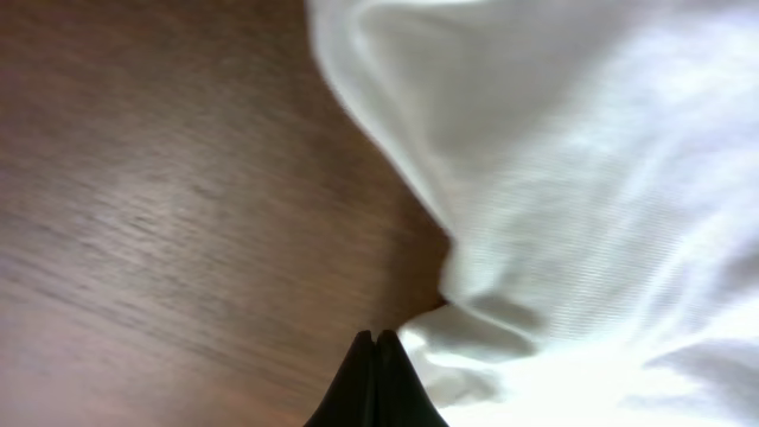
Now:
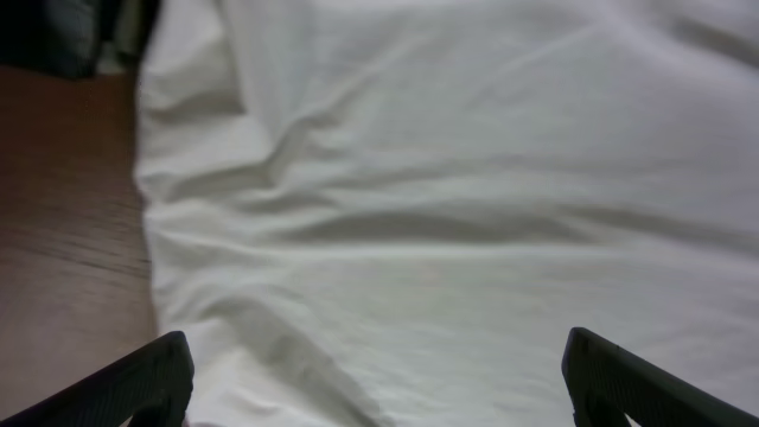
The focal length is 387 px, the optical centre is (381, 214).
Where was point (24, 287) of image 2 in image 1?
out of view
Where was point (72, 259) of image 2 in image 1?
[25, 280]
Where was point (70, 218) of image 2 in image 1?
[19, 225]
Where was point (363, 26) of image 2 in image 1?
out of view
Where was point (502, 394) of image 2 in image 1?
out of view
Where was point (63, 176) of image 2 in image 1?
[4, 160]
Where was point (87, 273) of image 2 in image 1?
[45, 302]
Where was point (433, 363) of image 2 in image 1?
out of view
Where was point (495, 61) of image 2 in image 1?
out of view
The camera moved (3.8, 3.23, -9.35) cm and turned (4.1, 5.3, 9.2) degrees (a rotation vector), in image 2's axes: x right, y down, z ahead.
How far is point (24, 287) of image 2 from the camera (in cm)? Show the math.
Same point in image 1: out of view, so can't triangulate
Estimated depth: about 23.4 cm
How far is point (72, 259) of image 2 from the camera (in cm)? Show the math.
Same point in image 1: (25, 280)
Lens distortion: small
With the camera's turn undone = (25, 280) rotated by (-4.1, -5.3, -9.2) degrees = (-36, 383)
Parallax in y = 383 - 259 = 124 px
Pixels from centre = 383 - 214 = 169 px
Depth = (focal length * move down - pixels from centre * move ahead) / parallax = (387 * 3.23 - 169 * (-9.35)) / 124 = (1250.01 - (-1580.15)) / 124 = 2830.16 / 124 = 22.8 cm
